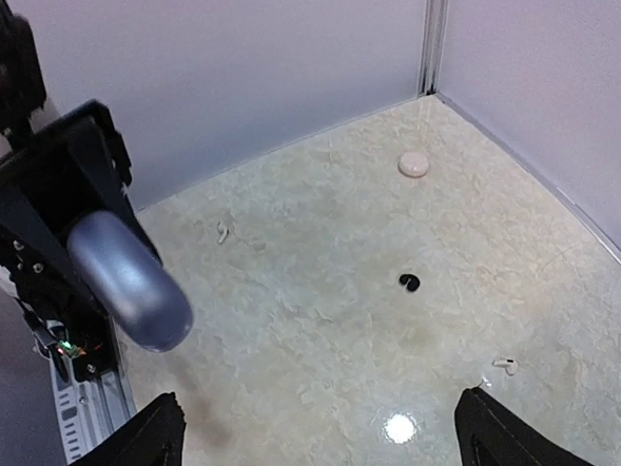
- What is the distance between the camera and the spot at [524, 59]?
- about 48.3 cm
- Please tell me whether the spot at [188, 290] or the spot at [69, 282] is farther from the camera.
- the spot at [188, 290]
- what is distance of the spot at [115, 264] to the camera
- about 11.1 cm
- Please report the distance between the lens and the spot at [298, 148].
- about 62.5 cm
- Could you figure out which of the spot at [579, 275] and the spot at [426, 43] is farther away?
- the spot at [426, 43]
